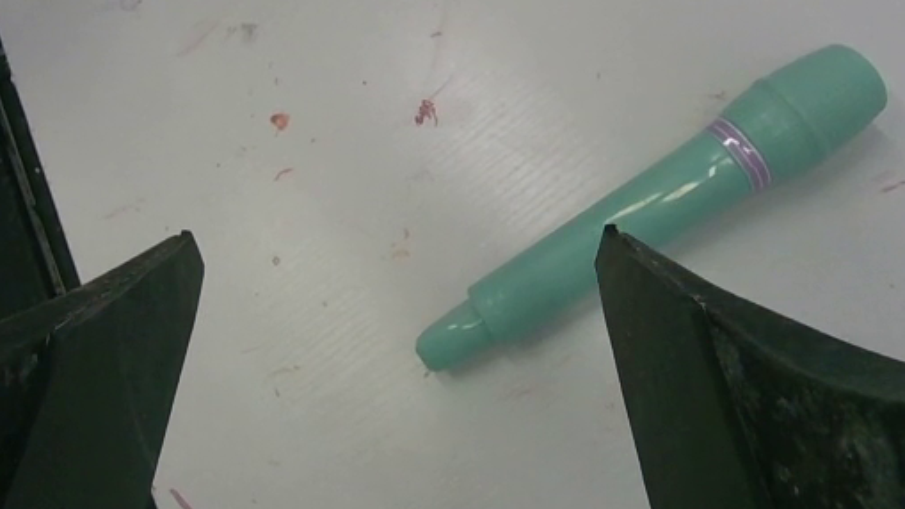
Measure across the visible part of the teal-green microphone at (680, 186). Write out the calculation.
Physical span ≈ 23.6 cm
Opposite edges: (414, 347), (876, 69)
Apparent span = √((876 - 414)² + (347 - 69)²) = 539 px
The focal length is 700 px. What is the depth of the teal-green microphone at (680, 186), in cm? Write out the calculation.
Depth = focal length × physical span / apparent span = 700 × 23.6 / 539 = 30.6 cm
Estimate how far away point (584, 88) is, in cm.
37.1
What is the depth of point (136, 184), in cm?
43.9
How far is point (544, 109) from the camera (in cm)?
37.4
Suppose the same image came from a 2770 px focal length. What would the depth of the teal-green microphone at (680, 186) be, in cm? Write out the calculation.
Depth = focal length × physical span / apparent span = 2770 × 23.6 / 539 = 121.3 cm
